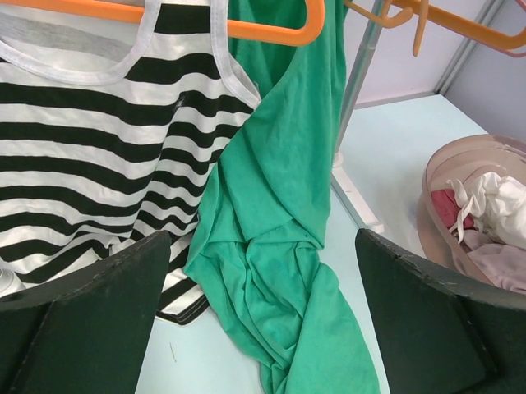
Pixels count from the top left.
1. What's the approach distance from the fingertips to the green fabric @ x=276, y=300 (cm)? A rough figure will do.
Along the gripper's pointing direction, the green fabric @ x=276, y=300 lies ahead of the fingertips by 9 cm.
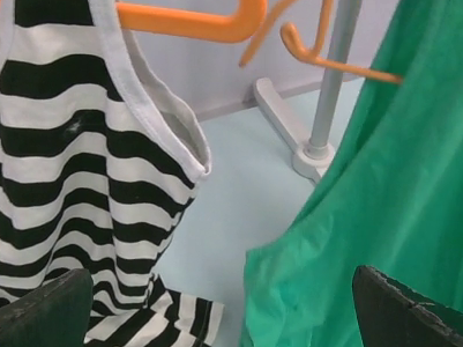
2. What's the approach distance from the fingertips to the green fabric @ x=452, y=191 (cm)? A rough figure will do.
Along the gripper's pointing direction, the green fabric @ x=452, y=191 lies ahead of the fingertips by 13 cm.
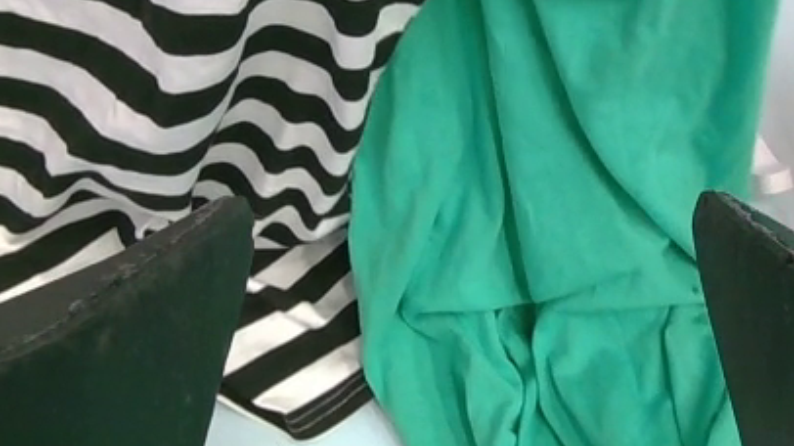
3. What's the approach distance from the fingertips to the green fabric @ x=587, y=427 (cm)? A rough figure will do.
Along the gripper's pointing direction, the green fabric @ x=587, y=427 lies ahead of the fingertips by 5 cm.
